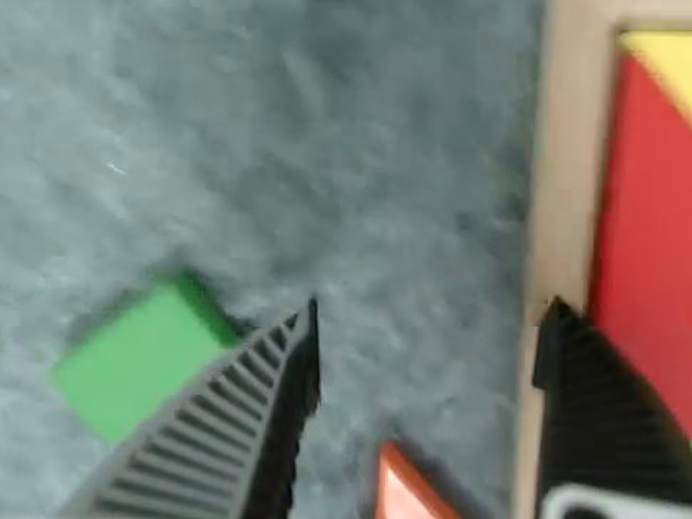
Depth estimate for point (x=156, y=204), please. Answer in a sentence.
Point (x=156, y=204) lies at roughly 0.142 m from the camera.
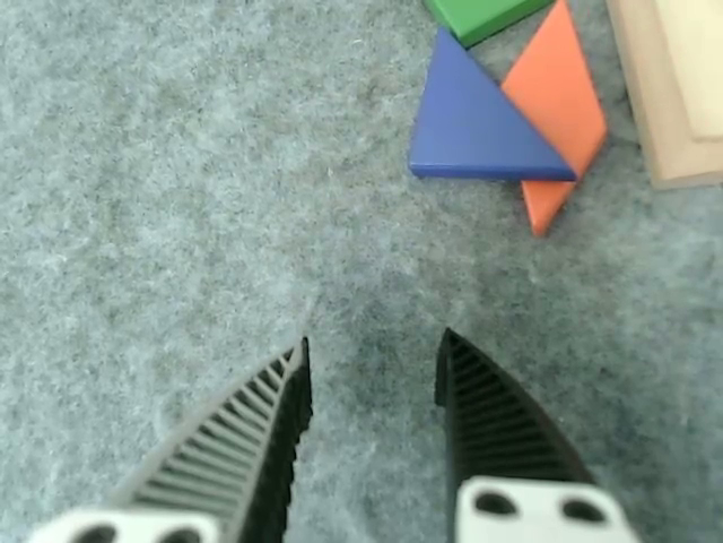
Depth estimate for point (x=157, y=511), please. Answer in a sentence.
Point (x=157, y=511) lies at roughly 0.076 m from the camera.
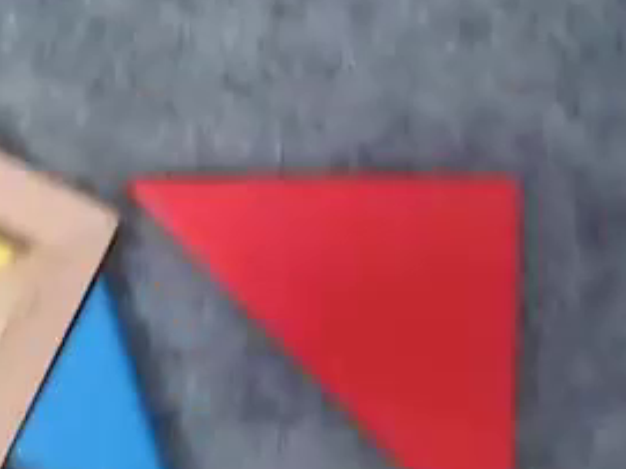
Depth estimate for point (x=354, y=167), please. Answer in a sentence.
Point (x=354, y=167) lies at roughly 0.195 m from the camera.
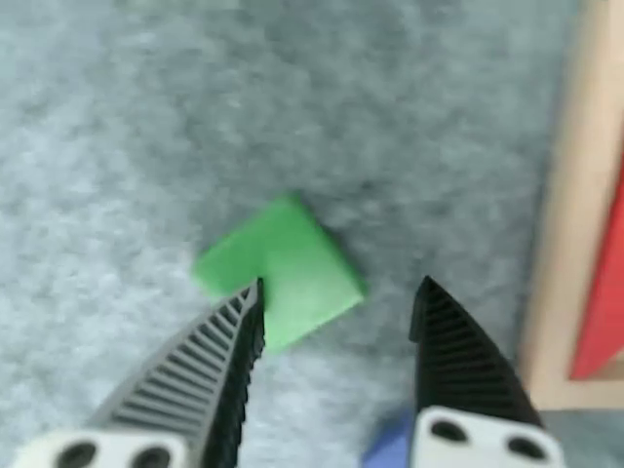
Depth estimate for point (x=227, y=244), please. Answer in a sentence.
Point (x=227, y=244) lies at roughly 0.128 m from the camera.
